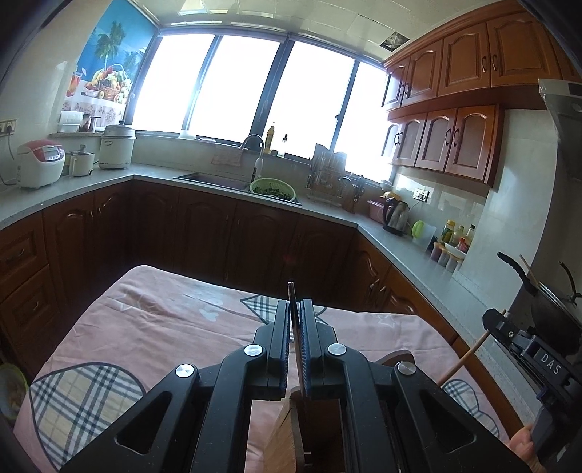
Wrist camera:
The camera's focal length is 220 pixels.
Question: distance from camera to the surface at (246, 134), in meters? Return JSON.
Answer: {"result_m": 1.731}

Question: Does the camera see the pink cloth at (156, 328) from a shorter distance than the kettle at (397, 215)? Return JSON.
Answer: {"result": true}

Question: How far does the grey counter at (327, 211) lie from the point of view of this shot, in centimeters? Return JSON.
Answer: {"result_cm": 139.7}

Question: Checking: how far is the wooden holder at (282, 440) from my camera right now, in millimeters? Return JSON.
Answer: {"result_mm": 127}

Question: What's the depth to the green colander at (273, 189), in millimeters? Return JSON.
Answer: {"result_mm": 1517}

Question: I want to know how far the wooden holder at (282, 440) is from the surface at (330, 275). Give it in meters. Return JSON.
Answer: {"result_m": 1.315}

